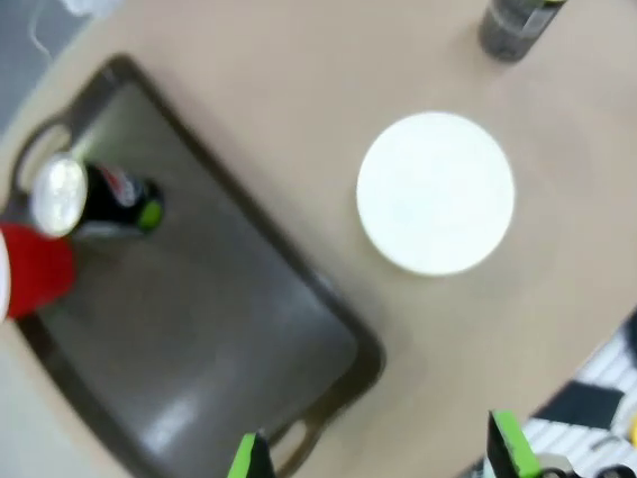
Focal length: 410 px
Prompt: the white bowl at 437,194 how wide
Response: Approx. 11 cm.

Prompt: Say the depth of the white bowl at 437,194.
Response: Approx. 28 cm.

